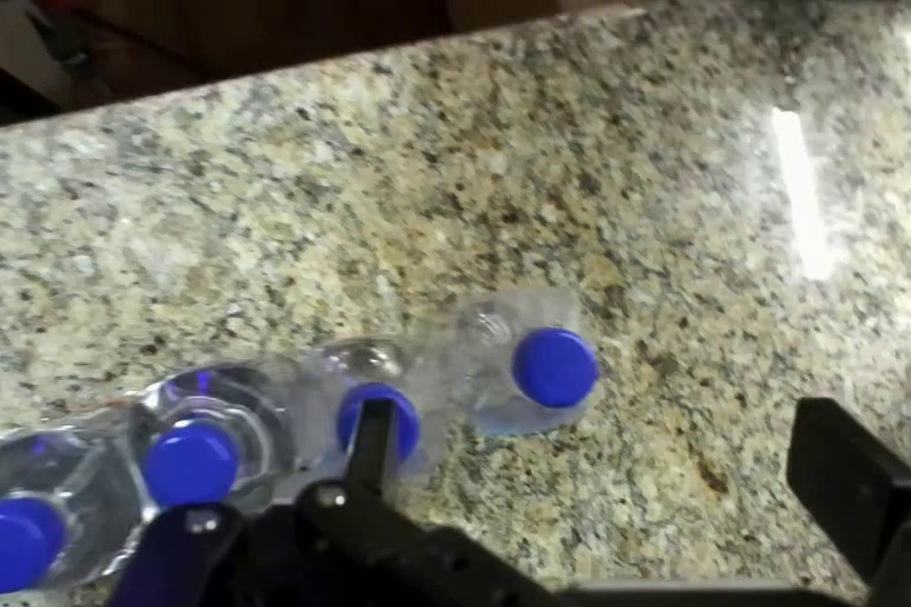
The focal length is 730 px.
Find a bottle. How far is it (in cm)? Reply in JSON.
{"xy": [522, 353], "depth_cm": 27.0}
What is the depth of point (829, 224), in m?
0.484
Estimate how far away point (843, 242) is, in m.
0.487
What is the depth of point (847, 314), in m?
0.490
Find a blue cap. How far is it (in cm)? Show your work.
Position in the image: (10, 539)
Edges: (8, 499), (8, 592)
Apparent span = 592 − 499 = 93 px
True span ≈ 3.1 cm
Depth = focal length × true span / apparent span = 730 × 3.1 / 93 = 24.3 cm
